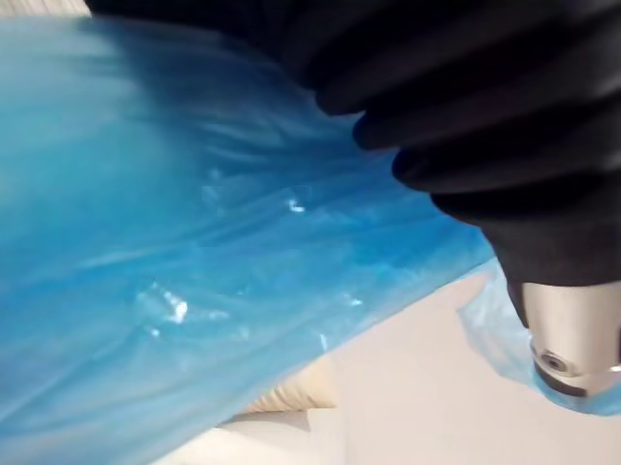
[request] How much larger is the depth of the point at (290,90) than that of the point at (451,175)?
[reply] 6.4 cm
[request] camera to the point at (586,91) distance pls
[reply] 7.2 cm
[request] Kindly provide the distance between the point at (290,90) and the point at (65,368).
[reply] 16.3 cm
